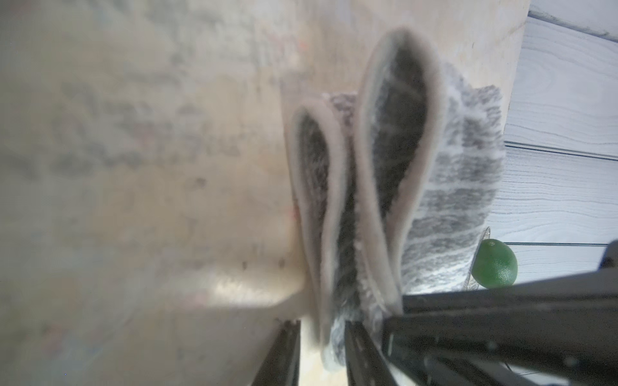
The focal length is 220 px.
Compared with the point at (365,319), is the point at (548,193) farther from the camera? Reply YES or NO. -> YES.
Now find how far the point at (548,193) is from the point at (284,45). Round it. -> 0.65 meters.
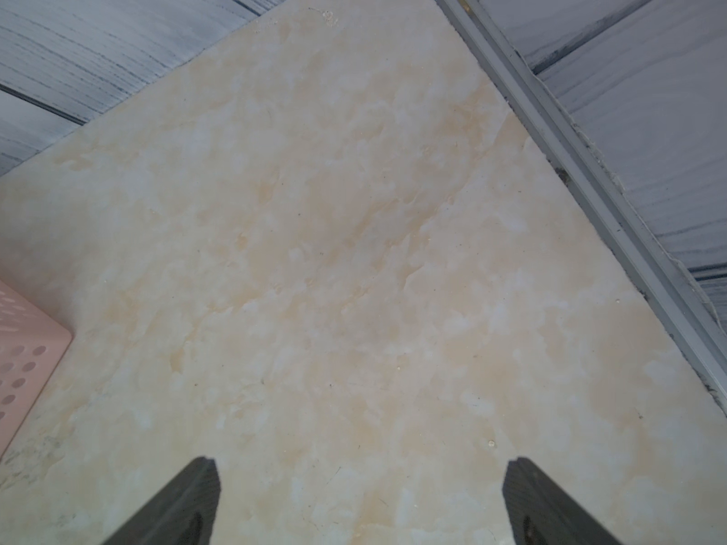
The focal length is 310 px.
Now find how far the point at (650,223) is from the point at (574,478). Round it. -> 0.21 meters.
